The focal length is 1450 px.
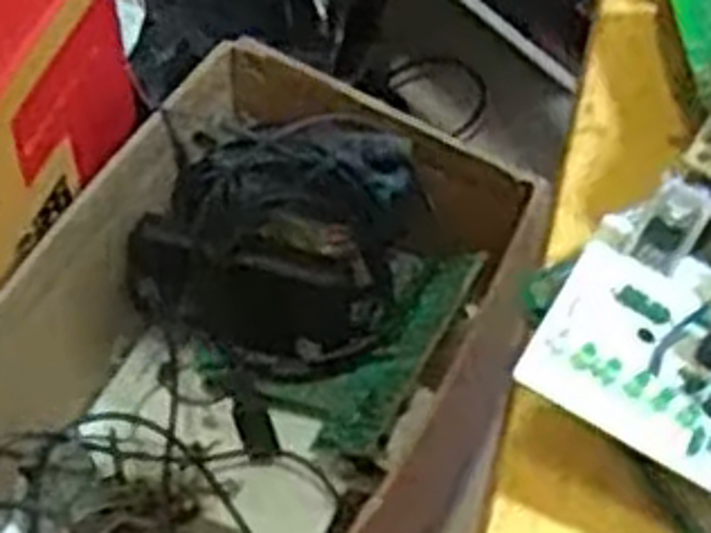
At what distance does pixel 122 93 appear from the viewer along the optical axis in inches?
41.49

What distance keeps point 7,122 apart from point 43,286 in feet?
0.370

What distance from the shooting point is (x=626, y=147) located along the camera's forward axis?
0.506m

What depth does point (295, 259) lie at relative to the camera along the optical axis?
977 millimetres

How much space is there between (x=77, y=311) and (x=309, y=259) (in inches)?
6.18

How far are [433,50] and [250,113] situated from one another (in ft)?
0.805

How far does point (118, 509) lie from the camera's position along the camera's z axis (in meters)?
0.941

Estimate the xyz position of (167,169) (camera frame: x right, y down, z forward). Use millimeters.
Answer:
(-125, -64, 966)

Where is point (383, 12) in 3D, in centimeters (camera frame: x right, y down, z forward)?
(2.3, -20.4, 116.8)

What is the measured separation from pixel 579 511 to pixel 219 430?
0.593 meters

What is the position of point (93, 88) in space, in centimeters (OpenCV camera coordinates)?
(-18.4, -12.5, 101.7)

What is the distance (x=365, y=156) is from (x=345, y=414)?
17.1 cm

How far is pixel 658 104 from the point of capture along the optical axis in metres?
0.508

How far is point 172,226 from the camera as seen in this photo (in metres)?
0.969

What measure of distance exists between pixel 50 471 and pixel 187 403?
0.110 metres

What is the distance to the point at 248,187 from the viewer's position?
0.963 m

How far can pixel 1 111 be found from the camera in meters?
0.856

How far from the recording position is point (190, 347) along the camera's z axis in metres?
1.007
